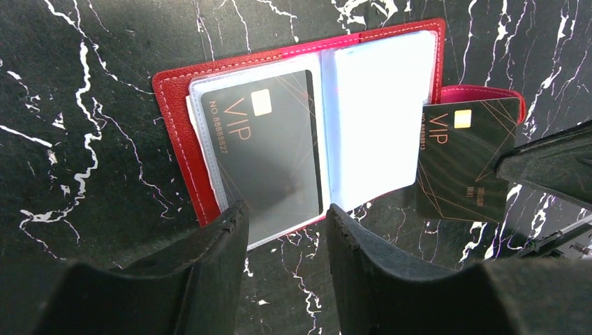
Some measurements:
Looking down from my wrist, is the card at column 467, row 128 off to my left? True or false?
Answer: False.
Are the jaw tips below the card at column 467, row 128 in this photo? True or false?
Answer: True.
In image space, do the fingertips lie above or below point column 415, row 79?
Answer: Below.
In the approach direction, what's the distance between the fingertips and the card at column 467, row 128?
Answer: 2.0 inches.
